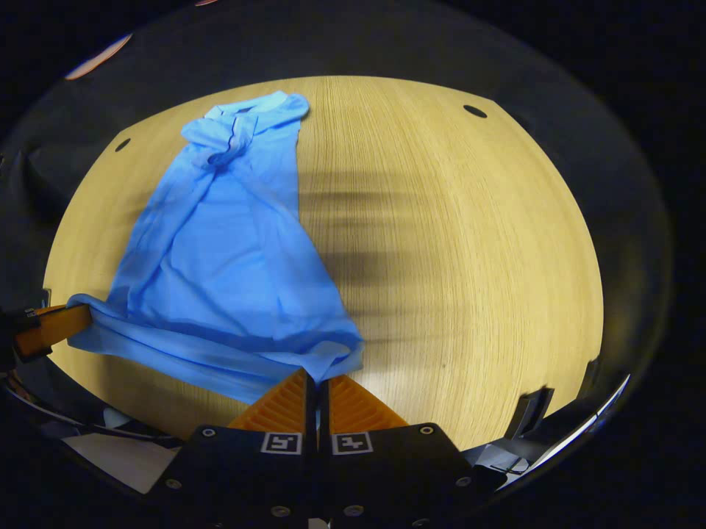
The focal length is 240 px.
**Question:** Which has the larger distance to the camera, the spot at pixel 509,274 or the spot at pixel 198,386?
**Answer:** the spot at pixel 509,274

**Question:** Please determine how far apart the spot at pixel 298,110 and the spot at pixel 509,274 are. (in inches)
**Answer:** 14.1 inches

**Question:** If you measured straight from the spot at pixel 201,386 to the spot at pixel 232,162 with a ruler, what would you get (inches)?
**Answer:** 10.9 inches

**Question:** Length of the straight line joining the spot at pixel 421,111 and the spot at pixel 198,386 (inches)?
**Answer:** 20.4 inches

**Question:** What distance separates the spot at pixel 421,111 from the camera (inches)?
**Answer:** 12.3 inches

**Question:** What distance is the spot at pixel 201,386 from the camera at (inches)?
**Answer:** 5.7 inches

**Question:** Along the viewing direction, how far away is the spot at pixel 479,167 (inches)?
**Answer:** 10.4 inches

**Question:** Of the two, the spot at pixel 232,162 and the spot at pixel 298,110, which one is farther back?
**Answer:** the spot at pixel 298,110

